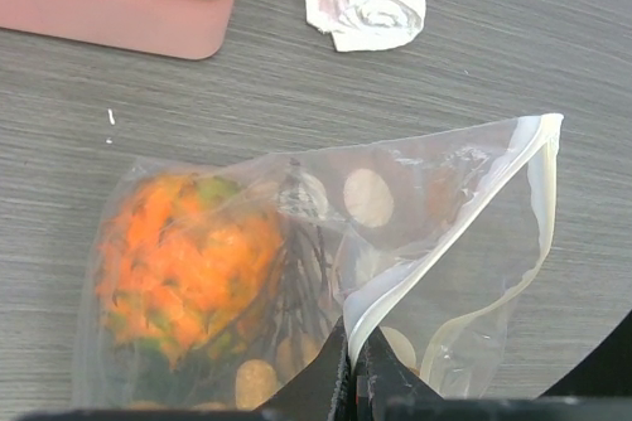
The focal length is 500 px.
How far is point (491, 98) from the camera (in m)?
0.449
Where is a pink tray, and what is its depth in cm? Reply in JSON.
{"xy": [92, 4], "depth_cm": 28.7}
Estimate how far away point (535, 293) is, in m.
0.427
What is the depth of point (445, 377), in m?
0.384
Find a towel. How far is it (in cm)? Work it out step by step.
Pixel: (370, 6)
Edge pixels: (307, 8), (424, 8)
Size in the image = 424 − 307 = 117 px
Real size ≈ 9.4 cm
Distance = focal length × real size ÷ size in the image = 500 × 9.4 ÷ 117 = 40.2 cm
